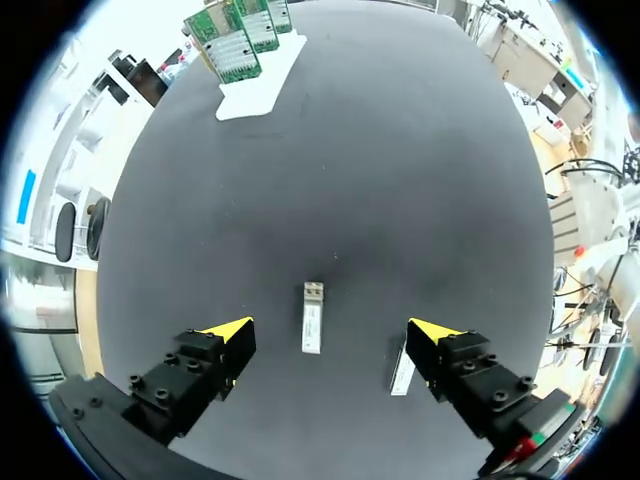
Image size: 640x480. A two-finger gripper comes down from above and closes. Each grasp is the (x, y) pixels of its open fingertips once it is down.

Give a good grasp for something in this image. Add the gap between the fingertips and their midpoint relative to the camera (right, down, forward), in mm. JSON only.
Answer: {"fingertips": [[290, 316], [337, 319]], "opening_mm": 37, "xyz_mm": [-13, 57, 156]}

